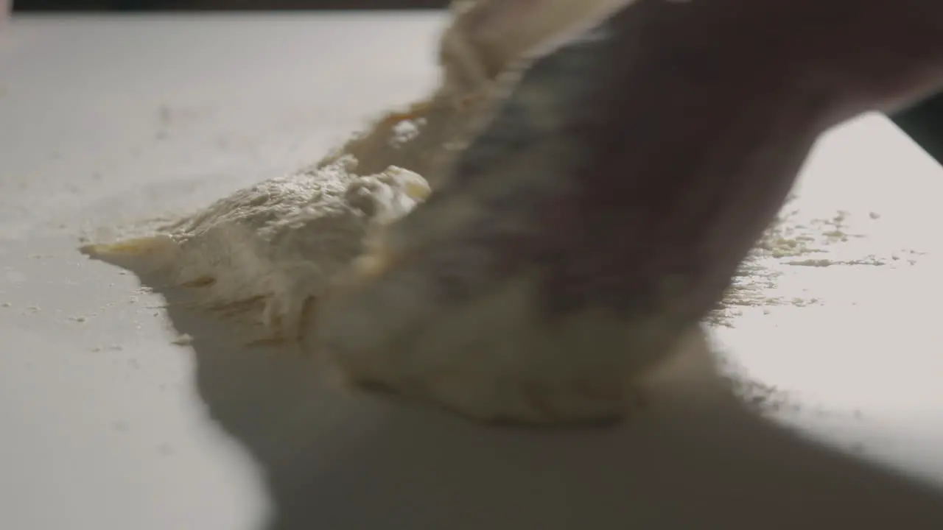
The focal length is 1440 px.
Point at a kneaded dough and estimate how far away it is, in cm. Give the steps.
Pixel: (275, 241)
Edge pixels: (88, 252), (427, 193)
Apparent size = √((427 - 88)² + (252 - 193)²) = 344 px
Real size ≈ 11.0 cm
Depth = focal length × real size / apparent size = 1440 × 11.0 / 344 = 46.0 cm
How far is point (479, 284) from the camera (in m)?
0.388
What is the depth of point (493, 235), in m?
0.385
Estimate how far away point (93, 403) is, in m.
0.410
